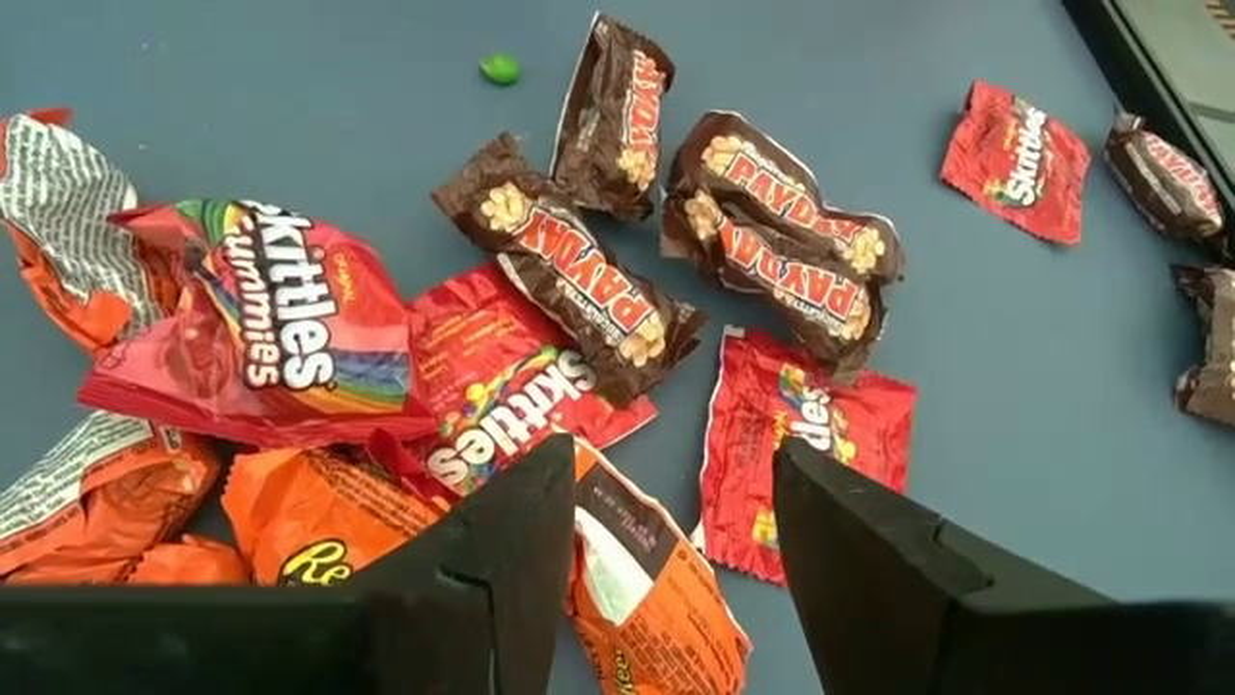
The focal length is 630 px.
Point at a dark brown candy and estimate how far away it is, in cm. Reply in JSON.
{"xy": [606, 153], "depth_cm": 21.7}
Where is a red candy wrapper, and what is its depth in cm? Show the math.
Pixel: (1017, 157)
Endpoints: (958, 129), (1081, 194)
Span in pixels = √((1081 - 958)² + (194 - 129)²) = 139 px
Real span ≈ 7.2 cm
Depth = focal length × real span / span in pixels = 630 × 7.2 / 139 = 32.6 cm
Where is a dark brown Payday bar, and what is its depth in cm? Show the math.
Pixel: (631, 327)
Endpoints: (473, 155), (666, 371)
Span in pixels = √((666 - 473)² + (371 - 155)²) = 290 px
Real span ≈ 9.1 cm
Depth = focal length × real span / span in pixels = 630 × 9.1 / 290 = 19.8 cm
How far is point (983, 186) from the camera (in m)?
0.297
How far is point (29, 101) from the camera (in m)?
0.192
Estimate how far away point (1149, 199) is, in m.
0.318
